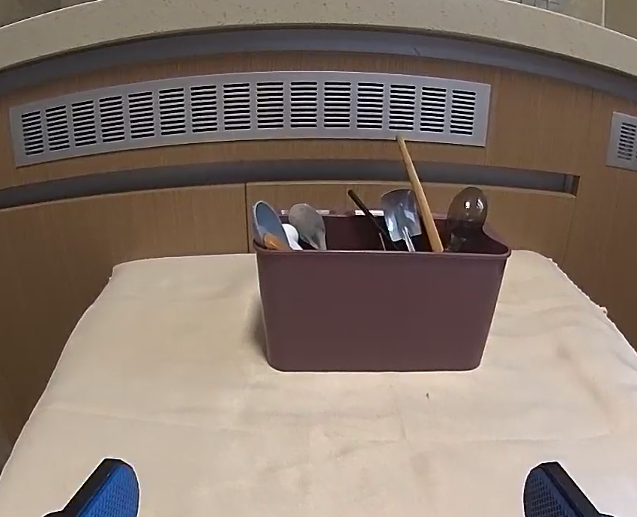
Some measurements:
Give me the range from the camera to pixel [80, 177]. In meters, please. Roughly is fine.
0.52 m
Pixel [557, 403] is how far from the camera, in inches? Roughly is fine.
12 in
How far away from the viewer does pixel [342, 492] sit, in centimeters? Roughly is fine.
25 cm
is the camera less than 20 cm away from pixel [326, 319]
No
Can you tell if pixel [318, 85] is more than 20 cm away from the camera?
Yes
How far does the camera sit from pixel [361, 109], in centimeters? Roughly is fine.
51 cm
